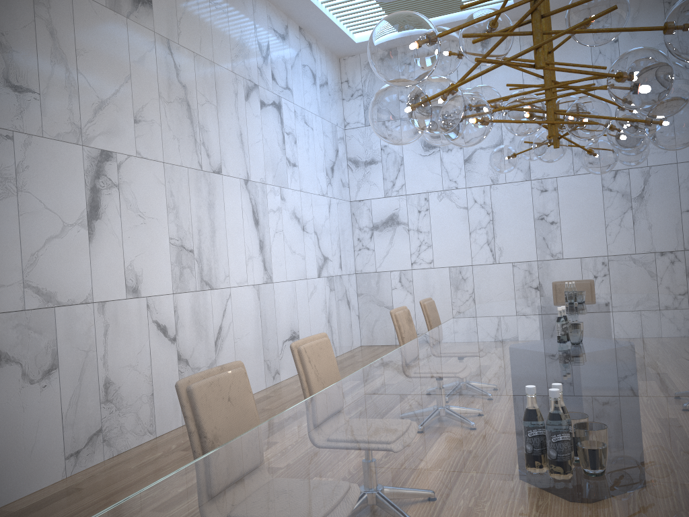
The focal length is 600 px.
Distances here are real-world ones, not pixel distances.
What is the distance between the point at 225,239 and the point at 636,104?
4684mm

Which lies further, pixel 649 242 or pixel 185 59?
pixel 649 242

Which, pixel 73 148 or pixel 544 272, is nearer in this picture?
pixel 73 148

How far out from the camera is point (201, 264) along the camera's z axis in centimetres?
611

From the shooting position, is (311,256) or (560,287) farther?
(311,256)

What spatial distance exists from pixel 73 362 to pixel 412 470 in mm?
3673

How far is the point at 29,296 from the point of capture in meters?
4.17

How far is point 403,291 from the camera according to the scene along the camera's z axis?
9999 millimetres

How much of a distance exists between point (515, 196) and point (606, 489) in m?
8.36

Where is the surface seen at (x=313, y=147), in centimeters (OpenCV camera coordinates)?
(-47, -167, 901)

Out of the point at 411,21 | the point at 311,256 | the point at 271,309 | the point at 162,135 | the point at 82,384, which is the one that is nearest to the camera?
the point at 411,21

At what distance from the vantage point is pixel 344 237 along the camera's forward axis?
9924 mm

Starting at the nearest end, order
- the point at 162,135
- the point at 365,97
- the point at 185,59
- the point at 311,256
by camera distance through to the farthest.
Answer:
the point at 162,135 → the point at 185,59 → the point at 311,256 → the point at 365,97

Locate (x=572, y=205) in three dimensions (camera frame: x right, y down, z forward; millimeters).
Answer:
(3452, -798, 9017)

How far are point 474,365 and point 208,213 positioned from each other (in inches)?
158

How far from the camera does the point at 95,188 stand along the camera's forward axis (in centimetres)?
483

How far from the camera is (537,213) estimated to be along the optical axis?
921 centimetres

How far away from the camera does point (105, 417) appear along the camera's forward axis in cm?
475

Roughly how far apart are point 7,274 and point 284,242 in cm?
414

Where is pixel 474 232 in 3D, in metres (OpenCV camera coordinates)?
(2.08, -0.41, 9.56)

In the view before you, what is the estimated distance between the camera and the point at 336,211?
31.8ft

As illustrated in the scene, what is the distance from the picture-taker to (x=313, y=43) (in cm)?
931

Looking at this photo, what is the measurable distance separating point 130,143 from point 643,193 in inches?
280
